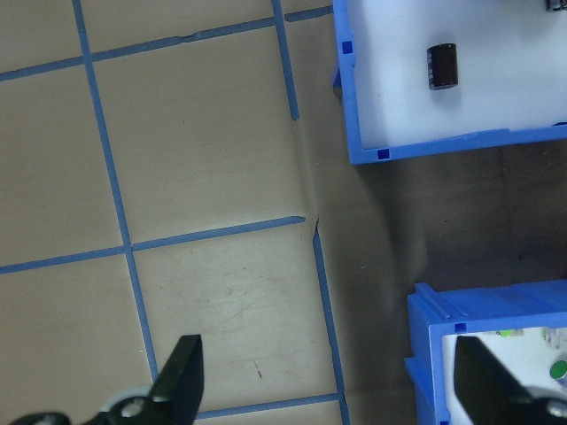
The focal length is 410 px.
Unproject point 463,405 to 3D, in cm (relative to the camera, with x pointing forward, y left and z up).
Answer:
(13.1, -5.7, -6.2)

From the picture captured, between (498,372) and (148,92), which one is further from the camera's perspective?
(148,92)

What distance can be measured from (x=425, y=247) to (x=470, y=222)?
0.06 meters

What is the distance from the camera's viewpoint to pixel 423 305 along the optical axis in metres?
0.46

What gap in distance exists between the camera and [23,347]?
1.835 ft

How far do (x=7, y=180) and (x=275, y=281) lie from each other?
0.37 meters

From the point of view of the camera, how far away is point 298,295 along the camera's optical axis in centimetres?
53.1

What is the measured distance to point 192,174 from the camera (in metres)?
0.52

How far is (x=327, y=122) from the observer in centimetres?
50.6

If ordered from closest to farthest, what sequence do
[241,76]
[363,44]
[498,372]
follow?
[498,372]
[363,44]
[241,76]

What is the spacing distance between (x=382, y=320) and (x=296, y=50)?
35.6 cm

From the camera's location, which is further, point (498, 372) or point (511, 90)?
point (511, 90)

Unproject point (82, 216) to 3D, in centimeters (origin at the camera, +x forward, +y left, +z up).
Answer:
(53.5, 26.7, -0.5)

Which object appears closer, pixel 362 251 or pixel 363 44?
pixel 363 44

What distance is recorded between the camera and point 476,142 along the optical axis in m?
0.38

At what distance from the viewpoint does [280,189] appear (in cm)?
51.8

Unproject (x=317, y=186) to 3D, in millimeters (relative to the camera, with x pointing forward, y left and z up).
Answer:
(515, -38, 33)

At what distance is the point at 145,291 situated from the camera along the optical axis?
1.777ft

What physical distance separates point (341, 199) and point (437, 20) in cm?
23.2

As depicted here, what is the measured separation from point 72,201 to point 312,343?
0.36 m

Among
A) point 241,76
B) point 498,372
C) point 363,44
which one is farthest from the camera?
point 241,76

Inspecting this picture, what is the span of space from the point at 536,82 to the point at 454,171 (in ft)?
0.42

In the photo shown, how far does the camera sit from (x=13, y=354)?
1.841 ft
